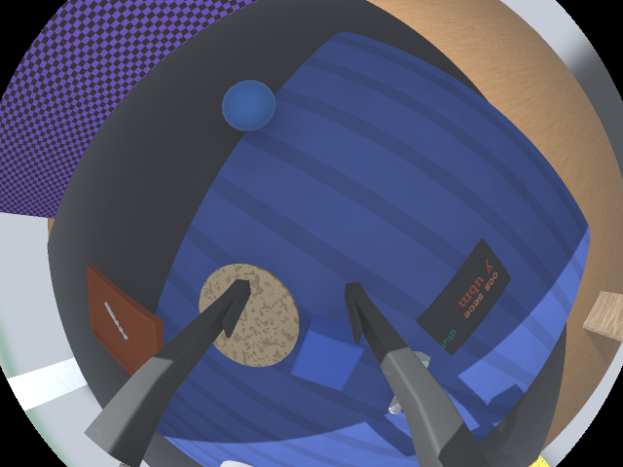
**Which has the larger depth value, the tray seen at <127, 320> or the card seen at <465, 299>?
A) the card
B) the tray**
B)

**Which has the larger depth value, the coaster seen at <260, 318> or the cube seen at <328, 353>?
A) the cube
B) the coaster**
B)

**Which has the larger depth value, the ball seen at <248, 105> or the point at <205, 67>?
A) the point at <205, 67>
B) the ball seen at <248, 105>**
A)

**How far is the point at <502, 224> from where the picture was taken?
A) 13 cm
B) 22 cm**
A)

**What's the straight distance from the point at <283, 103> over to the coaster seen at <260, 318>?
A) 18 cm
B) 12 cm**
A)

